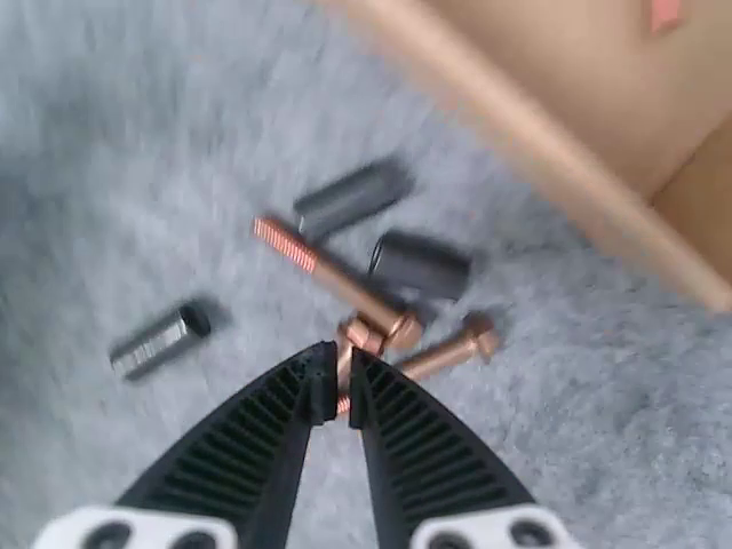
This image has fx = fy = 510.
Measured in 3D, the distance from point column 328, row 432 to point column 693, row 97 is 19.1 cm.
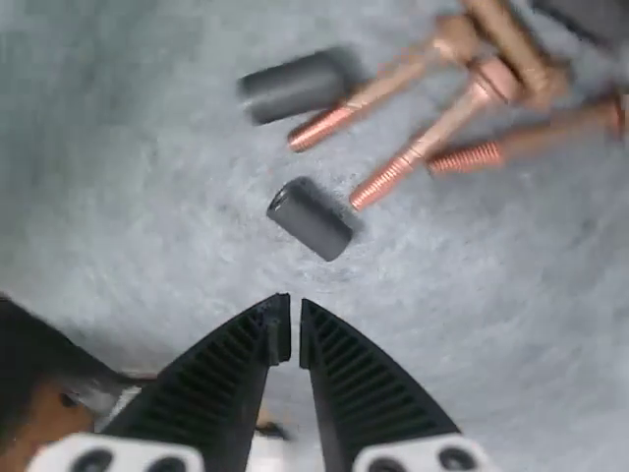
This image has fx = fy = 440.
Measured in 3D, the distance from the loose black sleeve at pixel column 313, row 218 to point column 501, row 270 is 9.4 cm.
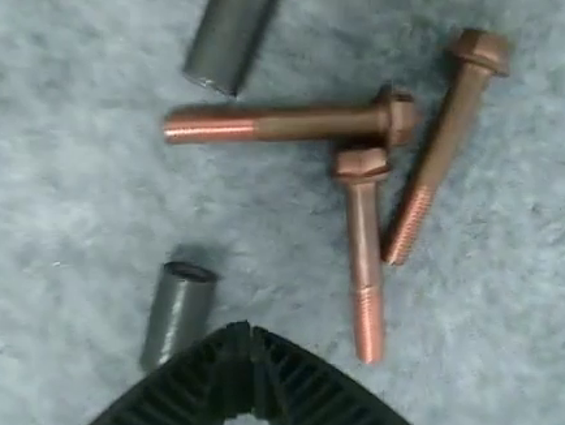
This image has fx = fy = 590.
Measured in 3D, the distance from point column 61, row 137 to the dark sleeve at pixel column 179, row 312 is 6.3 cm.
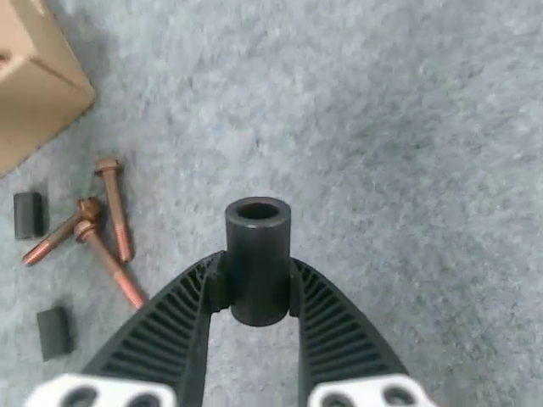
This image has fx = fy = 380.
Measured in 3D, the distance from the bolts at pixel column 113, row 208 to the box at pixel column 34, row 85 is 9.4 cm.
